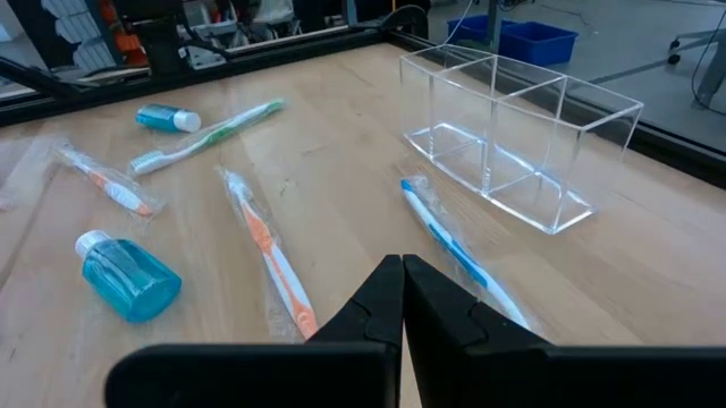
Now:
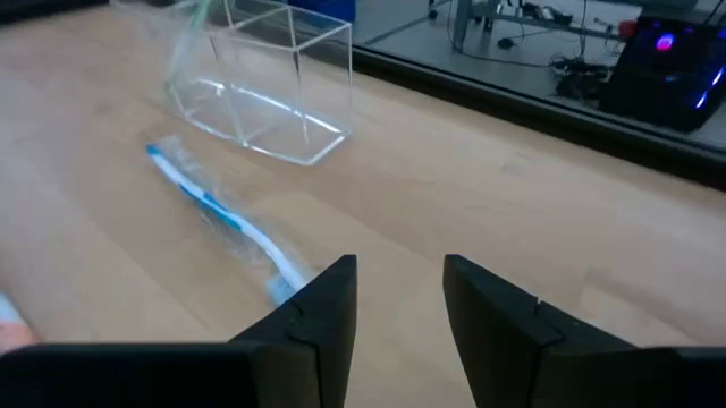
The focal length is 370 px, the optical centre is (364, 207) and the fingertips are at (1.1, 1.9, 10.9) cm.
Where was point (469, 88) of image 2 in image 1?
out of view
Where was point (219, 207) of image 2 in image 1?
[467, 258]
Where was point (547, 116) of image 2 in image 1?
out of view
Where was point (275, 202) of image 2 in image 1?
[514, 264]
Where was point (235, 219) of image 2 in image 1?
[482, 274]
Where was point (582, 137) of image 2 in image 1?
out of view
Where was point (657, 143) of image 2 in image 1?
out of view
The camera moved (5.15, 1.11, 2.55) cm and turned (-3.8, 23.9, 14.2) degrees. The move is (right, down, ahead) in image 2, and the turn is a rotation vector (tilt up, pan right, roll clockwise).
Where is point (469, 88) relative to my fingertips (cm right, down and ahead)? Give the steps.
Same point in image 1: out of view, so can't triangulate
Depth by eye ~ 30.1 cm
Right of the camera = (x - centre x) * depth / focal length = (469 - 364) * 30.1 / 370 = 8.5 cm
Down from the camera = (y - centre y) * depth / focal length = (88 - 207) * 30.1 / 370 = -9.7 cm
Offset = (right, down, depth) - fingertips = (8.5, -9.7, 30.1) - (1.1, 1.9, 10.9) = (7.4, -11.6, 19.2) cm
If I closed now, would that point be between the fingertips? no
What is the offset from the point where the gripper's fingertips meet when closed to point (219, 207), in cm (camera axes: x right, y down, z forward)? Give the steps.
Same point in image 1: (467, 258)
Lens distortion: small
Without the rotation = (467, 258) rotated by (3.8, -23.9, -14.2) degrees = (317, 225)
Parallax in x = 317 - 219 = 98 px
Pixels from centre = 317 - 364 = -47 px
Depth = (focal length * move right - pixels from centre * move ahead) / parallax = (370 * 5.15 - (-47) * 2.55) / 98 = (1905.5 - (-119.85)) / 98 = 2025.35 / 98 = 20.7 cm
Right of the camera = (x - centre x) * depth / focal length = (219 - 364) * 20.7 / 370 = -8.1 cm
Down from the camera = (y - centre y) * depth / focal length = (207 - 207) * 20.7 / 370 = 0.0 cm
Offset = (right, down, depth) - fingertips = (-8.1, 0.0, 20.7) - (1.1, 1.9, 10.9) = (-9.2, -1.9, 9.8) cm
If I closed now, would that point be between the fingertips? no
